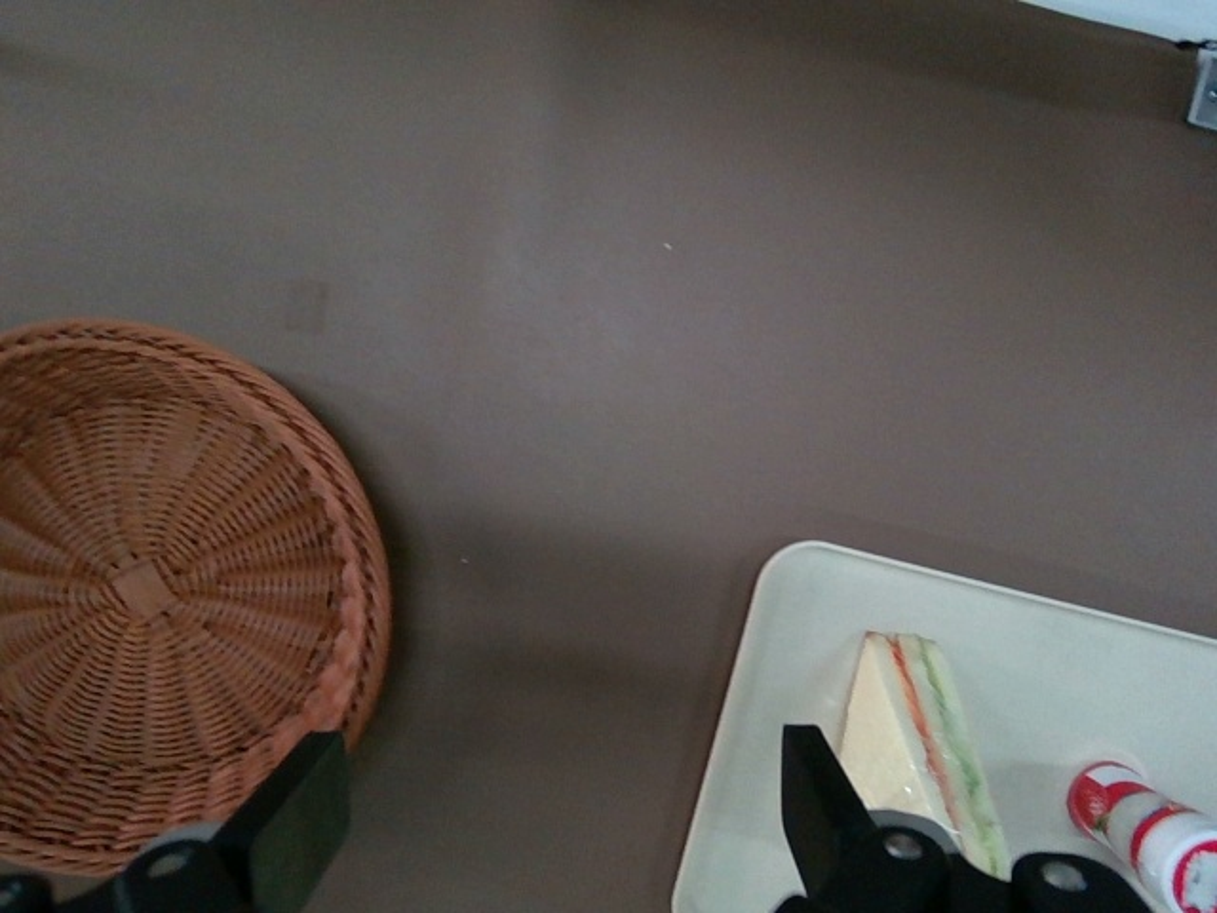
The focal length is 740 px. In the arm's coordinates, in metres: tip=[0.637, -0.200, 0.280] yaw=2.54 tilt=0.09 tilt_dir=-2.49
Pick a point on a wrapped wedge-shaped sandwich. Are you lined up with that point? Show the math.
Wrapped wedge-shaped sandwich: pixel (915, 733)
Where the gripper would land: (578, 518)
Offset right in the image ≈ 0.185 m
Offset up in the image ≈ -0.116 m
Image right, in the arm's axes = (cos(yaw), sin(yaw)) = (cos(2.54), sin(2.54)) = (-0.824, 0.566)
Image up, in the arm's axes = (-sin(yaw), cos(yaw)) = (-0.566, -0.824)
Move = offset right * image right + offset up * image up = 0.185 * (-0.824, 0.566) + (-0.116) * (-0.566, -0.824) = (-0.087, 0.200) m
New position = tip + move = (0.637, -0.200) + (-0.087, 0.200) = (0.550, 0.000) m
Distance to move = sqrt((-0.087)^2 + 0.200^2) = 0.218 m
Lined up (within 0.02 m)? 0.218 >= 0.02, so no
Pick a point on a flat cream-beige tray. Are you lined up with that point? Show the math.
Flat cream-beige tray: pixel (1065, 647)
Where the gripper would land: (578, 518)
Offset right in the image ≈ 0.300 m
Offset up in the image ≈ -0.086 m
Image right, in the arm's axes = (cos(yaw), sin(yaw)) = (cos(2.54), sin(2.54)) = (-0.824, 0.566)
Image up, in the arm's axes = (-sin(yaw), cos(yaw)) = (-0.566, -0.824)
Move = offset right * image right + offset up * image up = 0.300 * (-0.824, 0.566) + (-0.086) * (-0.566, -0.824) = (-0.199, 0.241) m
New position = tip + move = (0.637, -0.200) + (-0.199, 0.241) = (0.438, 0.041) m
Distance to move = sqrt((-0.199)^2 + 0.241^2) = 0.313 m
Lined up (within 0.02 m)? 0.313 >= 0.02, so no
